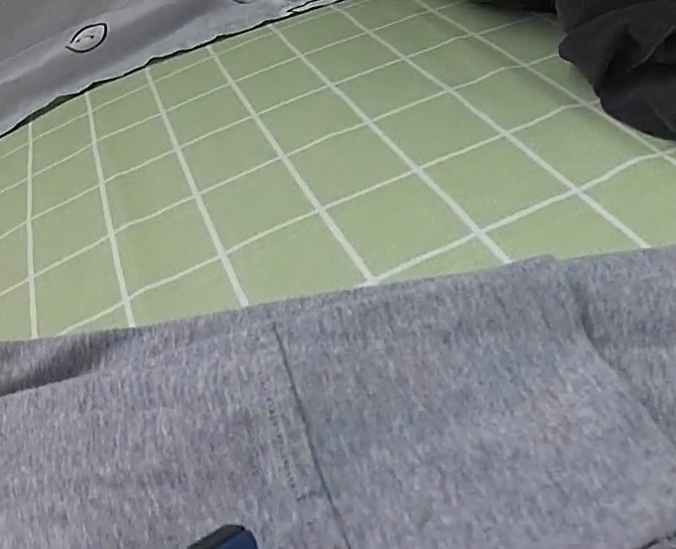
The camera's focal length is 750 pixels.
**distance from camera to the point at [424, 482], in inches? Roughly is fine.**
6 inches

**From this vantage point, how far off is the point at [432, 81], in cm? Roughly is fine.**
32 centimeters

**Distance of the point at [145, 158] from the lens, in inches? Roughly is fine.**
13 inches

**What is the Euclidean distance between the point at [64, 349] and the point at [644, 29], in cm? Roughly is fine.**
22 centimeters

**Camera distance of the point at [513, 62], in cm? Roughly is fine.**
32 centimeters

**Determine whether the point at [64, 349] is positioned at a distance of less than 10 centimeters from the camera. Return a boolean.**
false

